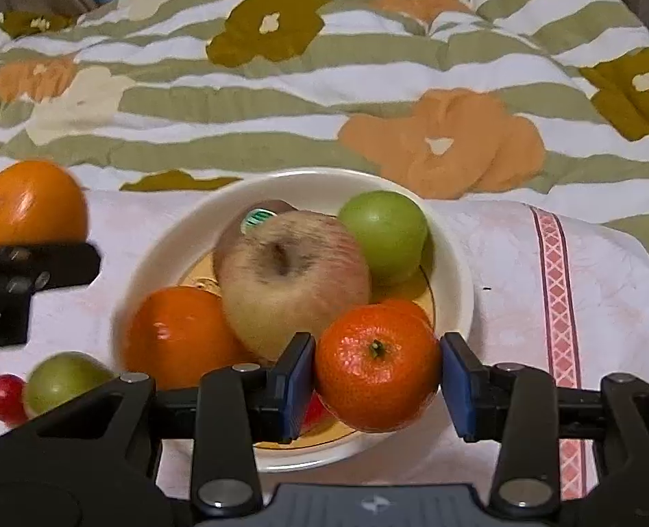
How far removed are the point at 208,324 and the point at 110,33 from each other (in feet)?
3.92

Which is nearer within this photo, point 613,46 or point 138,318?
point 138,318

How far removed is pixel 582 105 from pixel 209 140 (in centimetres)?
55.9

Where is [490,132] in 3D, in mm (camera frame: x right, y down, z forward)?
(222, -175, 648)

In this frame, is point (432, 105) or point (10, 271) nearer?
point (10, 271)

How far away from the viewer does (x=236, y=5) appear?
99.3 centimetres

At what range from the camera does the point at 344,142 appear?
2.259 ft

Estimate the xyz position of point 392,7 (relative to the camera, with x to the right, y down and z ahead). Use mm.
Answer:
(130, -515, 937)

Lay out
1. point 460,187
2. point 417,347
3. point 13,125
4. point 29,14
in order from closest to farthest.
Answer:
point 417,347, point 460,187, point 13,125, point 29,14

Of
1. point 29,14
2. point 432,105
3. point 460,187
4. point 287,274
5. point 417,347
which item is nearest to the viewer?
point 417,347

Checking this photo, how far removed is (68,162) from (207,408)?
875 mm

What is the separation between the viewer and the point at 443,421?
244mm

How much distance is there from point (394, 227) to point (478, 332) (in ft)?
0.25

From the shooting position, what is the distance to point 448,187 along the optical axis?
2.023 feet

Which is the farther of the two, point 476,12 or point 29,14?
point 29,14

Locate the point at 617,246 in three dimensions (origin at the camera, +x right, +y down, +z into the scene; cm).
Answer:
(18.4, -0.8, 28.5)

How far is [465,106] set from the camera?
696 millimetres

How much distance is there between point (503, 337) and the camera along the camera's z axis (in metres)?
0.27

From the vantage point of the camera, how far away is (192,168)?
28.58 inches

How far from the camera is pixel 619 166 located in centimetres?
57.2

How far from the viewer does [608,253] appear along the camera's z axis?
0.932 feet

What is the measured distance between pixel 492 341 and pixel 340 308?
0.10 meters

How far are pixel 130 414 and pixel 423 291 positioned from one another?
22.5cm
